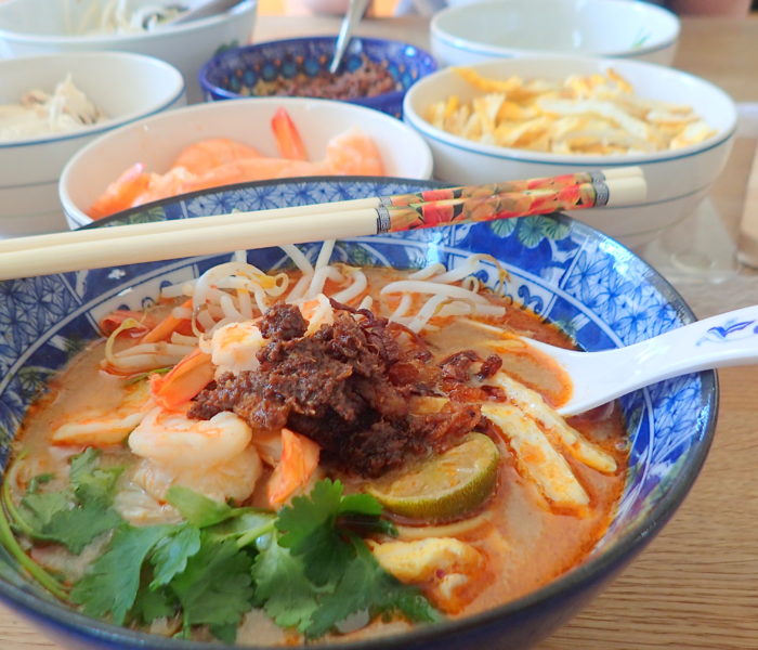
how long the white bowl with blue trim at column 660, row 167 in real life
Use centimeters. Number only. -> 11.5
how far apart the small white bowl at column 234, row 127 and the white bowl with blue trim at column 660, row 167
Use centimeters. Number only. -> 16.4
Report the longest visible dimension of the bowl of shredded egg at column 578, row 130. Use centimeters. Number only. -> 12.4
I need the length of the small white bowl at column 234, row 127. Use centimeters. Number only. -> 12.9
